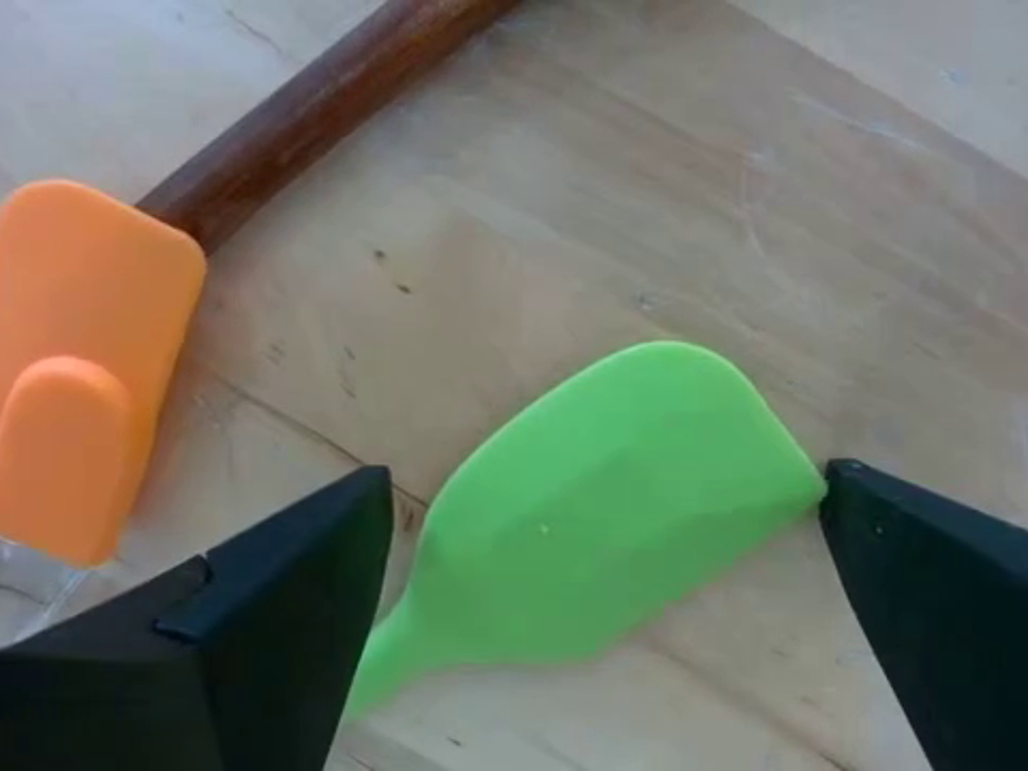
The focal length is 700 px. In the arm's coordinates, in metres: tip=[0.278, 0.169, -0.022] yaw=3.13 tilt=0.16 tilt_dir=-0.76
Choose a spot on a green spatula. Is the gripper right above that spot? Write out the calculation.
Green spatula: at (594, 515)
Spot straight below the gripper: (624, 500)
Error right in the image ≈ -0.004 m
Error up in the image ≈ 0.002 m
Image right, in the arm's axes = (cos(yaw), sin(yaw)) = (cos(3.13), sin(3.13)) = (-1.000, 0.012)
Image up, in the arm's axes = (-sin(yaw), cos(yaw)) = (-0.012, -1.000)
Move = error right * image right + error up * image up = -0.004 * (-1.000, 0.012) + 0.002 * (-0.012, -1.000) = (0.004, -0.002) m
Goal = tip + move = (0.278, 0.169) + (0.004, -0.002) = (0.282, 0.167) m
Distance to move = sqrt(0.004^2 + (-0.002)^2) = 0.004 m
Lined up (within 0.02 m)? 0.004 < 0.02, so yes
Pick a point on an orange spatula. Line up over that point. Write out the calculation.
Orange spatula: at (61, 367)
Spot straight below the gripper: (624, 500)
Error right in the image ≈ -0.076 m
Error up in the image ≈ 0.023 m
Image right, in the arm's axes = (cos(yaw), sin(yaw)) = (cos(3.13), sin(3.13)) = (-1.000, 0.012)
Image up, in the arm's axes = (-sin(yaw), cos(yaw)) = (-0.012, -1.000)
Move = error right * image right + error up * image up = -0.076 * (-1.000, 0.012) + 0.023 * (-0.012, -1.000) = (0.076, -0.024) m
Goal = tip + move = (0.278, 0.169) + (0.076, -0.024) = (0.354, 0.145) m
Distance to move = sqrt(0.076^2 + (-0.024)^2) = 0.080 m
Lined up to begin with (within 0.02 m)? 0.080 >= 0.02, so no
